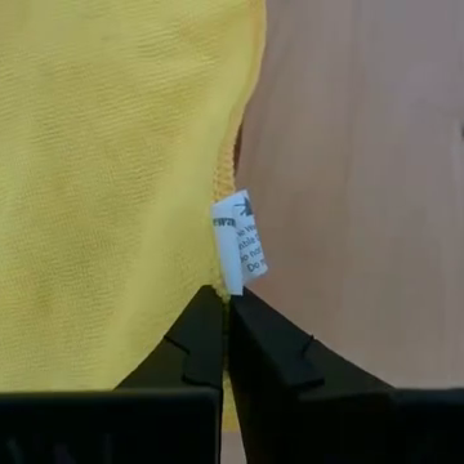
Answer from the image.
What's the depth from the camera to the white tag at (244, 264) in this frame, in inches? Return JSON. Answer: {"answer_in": 4.2}
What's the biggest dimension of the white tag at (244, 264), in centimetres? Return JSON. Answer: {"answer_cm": 2.2}
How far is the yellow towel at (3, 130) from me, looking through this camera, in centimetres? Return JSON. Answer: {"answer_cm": 15.8}
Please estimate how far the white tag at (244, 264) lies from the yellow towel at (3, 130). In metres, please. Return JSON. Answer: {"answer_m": 0.110}
